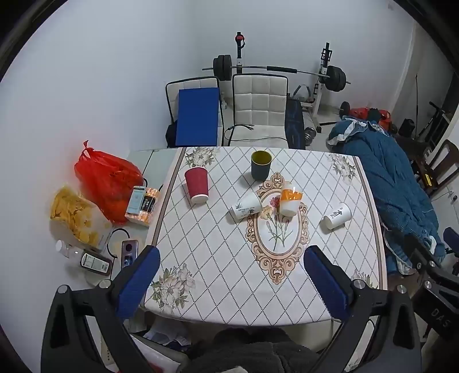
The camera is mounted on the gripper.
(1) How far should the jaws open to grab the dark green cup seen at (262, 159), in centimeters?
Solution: 6.6 centimeters
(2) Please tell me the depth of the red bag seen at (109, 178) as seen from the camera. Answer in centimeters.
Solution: 52.7 centimeters
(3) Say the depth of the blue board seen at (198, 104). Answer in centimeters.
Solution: 110.0 centimeters
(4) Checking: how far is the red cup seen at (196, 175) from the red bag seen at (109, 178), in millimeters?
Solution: 334 millimeters
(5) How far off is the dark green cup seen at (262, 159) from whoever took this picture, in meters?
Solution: 0.617 meters
